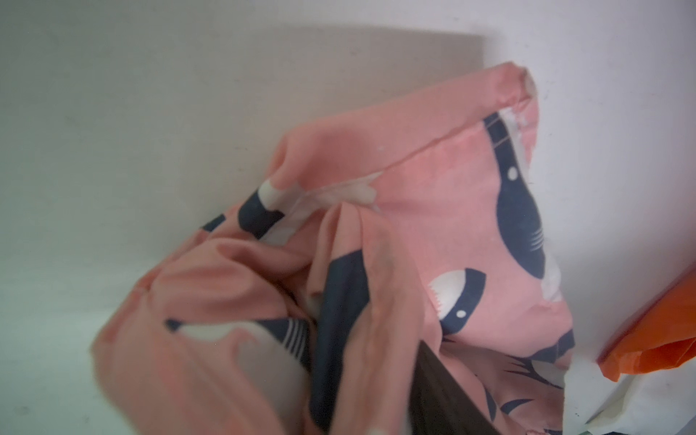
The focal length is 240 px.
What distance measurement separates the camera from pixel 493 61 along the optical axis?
0.295 feet

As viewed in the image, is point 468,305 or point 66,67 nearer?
point 66,67

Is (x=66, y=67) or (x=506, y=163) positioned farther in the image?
(x=506, y=163)

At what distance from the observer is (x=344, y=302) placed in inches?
2.89

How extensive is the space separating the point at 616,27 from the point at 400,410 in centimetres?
16.3

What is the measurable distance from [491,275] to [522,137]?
0.057 metres

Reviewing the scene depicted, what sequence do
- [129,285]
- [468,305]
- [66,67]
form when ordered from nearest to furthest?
[66,67] → [129,285] → [468,305]

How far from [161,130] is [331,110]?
52mm

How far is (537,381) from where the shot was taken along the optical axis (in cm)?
13.5

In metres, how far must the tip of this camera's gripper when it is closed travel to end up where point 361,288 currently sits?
0.036

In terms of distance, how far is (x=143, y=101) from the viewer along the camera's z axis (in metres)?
0.069

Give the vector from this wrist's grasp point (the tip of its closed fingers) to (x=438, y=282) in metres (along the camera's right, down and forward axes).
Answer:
(0.040, -0.023, 0.010)

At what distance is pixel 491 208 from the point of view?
0.098 meters

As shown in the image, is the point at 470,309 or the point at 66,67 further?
the point at 470,309

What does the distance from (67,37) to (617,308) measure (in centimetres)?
36.7

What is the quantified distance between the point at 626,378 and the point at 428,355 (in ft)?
1.370

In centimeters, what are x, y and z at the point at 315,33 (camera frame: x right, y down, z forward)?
(-0.9, -5.2, 7.4)

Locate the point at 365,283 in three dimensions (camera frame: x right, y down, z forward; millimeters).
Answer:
(6, 20, 76)

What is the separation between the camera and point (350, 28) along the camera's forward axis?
0.076 metres

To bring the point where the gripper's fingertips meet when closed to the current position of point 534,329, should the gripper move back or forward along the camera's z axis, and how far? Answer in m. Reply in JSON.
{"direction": "forward", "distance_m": 0.038}

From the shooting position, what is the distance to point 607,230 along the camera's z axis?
15.9cm

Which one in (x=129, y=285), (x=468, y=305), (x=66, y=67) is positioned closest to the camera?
(x=66, y=67)

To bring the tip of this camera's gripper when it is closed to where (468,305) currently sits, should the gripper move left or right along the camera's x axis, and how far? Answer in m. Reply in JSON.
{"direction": "right", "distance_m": 0.058}

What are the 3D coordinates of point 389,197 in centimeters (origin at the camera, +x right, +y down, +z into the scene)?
(1.6, -0.6, 9.0)

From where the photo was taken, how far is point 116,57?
65mm

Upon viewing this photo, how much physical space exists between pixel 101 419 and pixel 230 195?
0.374 feet

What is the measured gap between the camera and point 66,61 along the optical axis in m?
0.062
